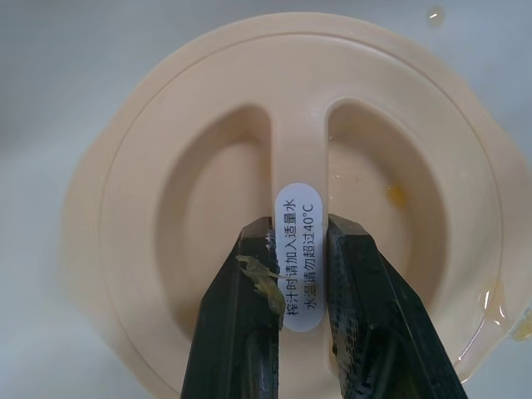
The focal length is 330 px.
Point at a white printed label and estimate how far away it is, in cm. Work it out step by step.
Location: (298, 203)
Endpoints: (298, 183), (301, 331)
Size in pixels = √((301 - 298)² + (331 - 183)²) = 148 px
Real size ≈ 4.1 cm
Depth = focal length · real size / size in pixels = 330 · 4.1 / 148 = 9.1 cm
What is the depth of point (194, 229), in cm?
10.9
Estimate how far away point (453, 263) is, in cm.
9.2
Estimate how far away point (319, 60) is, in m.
0.096
